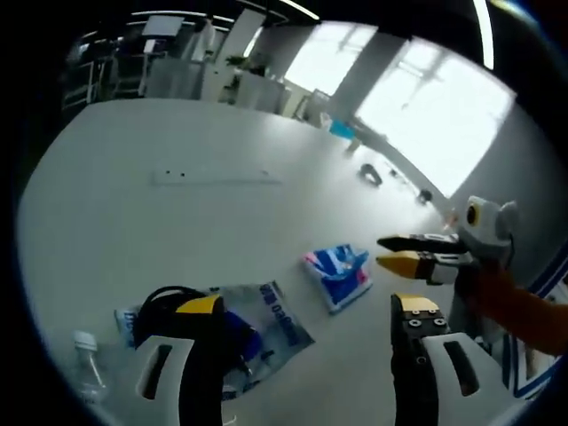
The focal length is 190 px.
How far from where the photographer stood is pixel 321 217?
1.423 feet

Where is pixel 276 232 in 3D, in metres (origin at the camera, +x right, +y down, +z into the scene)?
(-0.045, 0.024, 0.335)

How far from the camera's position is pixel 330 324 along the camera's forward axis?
0.251 meters

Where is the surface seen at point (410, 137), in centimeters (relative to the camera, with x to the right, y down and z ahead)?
(137.6, -103.1, 193.3)

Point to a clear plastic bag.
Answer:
(266,324)

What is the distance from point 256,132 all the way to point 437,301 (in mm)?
828

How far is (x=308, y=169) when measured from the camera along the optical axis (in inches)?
22.96

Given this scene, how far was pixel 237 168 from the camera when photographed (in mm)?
413

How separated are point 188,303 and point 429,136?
256.0 cm

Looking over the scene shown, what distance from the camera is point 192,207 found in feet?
0.913

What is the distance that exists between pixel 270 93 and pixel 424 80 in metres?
2.070

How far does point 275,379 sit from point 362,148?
151.2 centimetres

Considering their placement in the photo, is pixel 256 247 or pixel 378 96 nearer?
pixel 256 247

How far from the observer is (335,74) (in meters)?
2.484

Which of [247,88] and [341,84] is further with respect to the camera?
[341,84]

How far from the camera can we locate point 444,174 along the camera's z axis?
170.1 cm

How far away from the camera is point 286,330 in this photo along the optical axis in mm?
202

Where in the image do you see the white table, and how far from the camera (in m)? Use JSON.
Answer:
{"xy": [177, 142], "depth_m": 0.372}

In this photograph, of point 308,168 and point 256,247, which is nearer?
point 256,247
